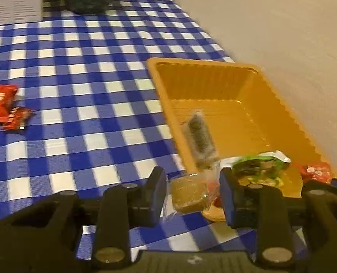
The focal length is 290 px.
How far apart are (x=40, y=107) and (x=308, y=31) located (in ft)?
1.50

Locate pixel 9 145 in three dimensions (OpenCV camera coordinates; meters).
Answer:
(-0.208, 0.017, 0.333)

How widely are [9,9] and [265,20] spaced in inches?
20.98

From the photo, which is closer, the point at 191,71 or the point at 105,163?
the point at 105,163

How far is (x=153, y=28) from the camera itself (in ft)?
2.07

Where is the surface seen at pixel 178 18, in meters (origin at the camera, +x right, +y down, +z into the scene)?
(0.022, -0.307, 0.697)

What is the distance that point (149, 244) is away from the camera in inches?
11.61

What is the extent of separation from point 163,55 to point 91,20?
19.5 centimetres

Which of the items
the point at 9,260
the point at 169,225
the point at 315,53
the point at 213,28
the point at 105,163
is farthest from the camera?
the point at 213,28

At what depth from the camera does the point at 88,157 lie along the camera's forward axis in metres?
0.36

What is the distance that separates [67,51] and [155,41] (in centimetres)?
19.4

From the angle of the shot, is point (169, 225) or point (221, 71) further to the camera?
point (221, 71)

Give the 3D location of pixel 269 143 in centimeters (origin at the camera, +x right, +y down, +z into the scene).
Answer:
(16.4, 1.3, 44.7)

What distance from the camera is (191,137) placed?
1.262 ft

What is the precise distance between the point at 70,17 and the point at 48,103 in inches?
11.19

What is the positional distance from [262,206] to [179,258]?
38 millimetres

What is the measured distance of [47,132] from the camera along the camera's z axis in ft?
1.20

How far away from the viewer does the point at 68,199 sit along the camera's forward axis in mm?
92

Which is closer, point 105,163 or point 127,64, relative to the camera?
point 105,163

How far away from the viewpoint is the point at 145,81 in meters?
0.49

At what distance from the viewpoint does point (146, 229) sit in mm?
307

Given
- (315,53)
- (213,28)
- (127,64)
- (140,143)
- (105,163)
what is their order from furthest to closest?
1. (213,28)
2. (127,64)
3. (315,53)
4. (140,143)
5. (105,163)

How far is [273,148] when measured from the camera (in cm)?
43.8
